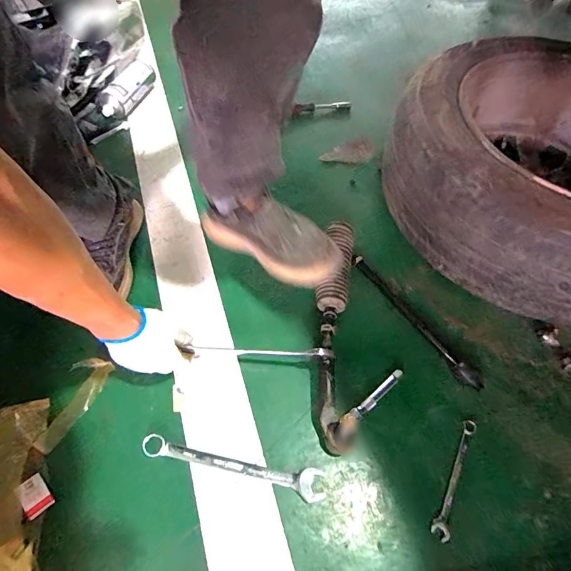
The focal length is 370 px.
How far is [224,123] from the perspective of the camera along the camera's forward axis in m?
0.414

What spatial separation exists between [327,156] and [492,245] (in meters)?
0.452

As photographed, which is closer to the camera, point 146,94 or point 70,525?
point 70,525

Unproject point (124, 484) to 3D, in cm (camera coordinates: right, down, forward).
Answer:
(-21.6, 26.7, 50.0)

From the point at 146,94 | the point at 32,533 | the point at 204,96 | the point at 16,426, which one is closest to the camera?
the point at 204,96

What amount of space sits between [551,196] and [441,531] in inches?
18.86

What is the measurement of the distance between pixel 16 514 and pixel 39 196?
40.3 cm

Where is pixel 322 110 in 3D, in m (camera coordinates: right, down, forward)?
(0.095, -0.455, 0.968)

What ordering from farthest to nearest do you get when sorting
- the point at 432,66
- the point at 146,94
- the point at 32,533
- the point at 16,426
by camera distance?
the point at 146,94 > the point at 432,66 > the point at 16,426 > the point at 32,533

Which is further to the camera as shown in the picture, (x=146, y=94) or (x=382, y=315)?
(x=146, y=94)

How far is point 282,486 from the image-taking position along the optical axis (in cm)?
50.0

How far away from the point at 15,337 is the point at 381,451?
1.820ft

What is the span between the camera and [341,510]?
0.490 meters

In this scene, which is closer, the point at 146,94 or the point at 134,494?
the point at 134,494

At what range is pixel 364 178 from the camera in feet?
2.748

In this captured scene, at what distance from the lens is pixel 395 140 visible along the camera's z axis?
27.35 inches

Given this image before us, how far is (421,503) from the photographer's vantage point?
0.498 meters

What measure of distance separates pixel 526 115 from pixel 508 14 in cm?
76.0

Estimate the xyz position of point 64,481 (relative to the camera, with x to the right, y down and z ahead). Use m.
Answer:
(-0.290, 0.258, 0.489)

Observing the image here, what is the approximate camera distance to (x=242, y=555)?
0.460 metres

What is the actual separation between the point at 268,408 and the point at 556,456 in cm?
42.3

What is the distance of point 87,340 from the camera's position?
0.606m

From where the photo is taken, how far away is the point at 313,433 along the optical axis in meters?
0.544
